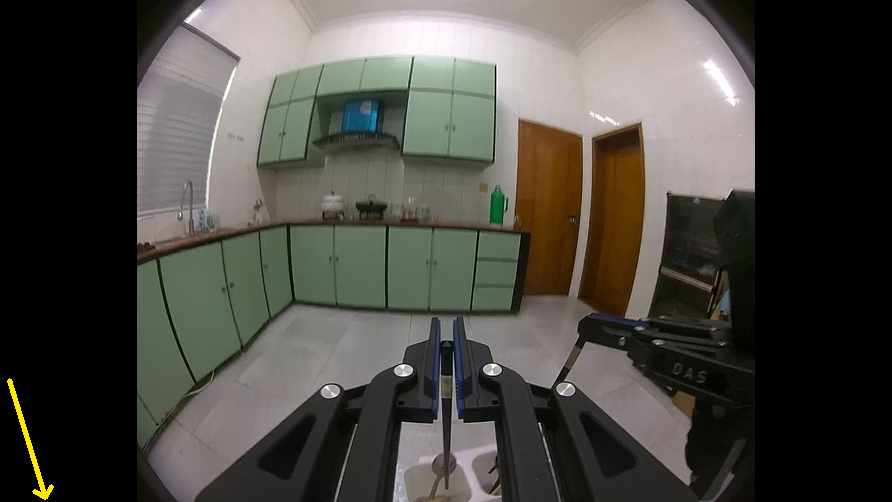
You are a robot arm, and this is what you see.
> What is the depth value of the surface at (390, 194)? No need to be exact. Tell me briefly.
2.3 metres or so.
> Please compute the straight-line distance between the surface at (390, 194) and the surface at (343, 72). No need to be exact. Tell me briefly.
It's about 1.4 metres.
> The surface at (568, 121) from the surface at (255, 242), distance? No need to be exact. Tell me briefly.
~3.3 metres
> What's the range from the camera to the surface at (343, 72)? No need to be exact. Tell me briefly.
The camera is 1.5 metres from the surface at (343, 72).
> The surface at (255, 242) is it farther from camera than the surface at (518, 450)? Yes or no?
yes
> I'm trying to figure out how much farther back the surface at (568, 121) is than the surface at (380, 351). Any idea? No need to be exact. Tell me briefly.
Close to 0.8 metres.
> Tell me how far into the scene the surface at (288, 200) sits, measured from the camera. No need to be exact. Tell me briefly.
Estimated at 2.2 metres.
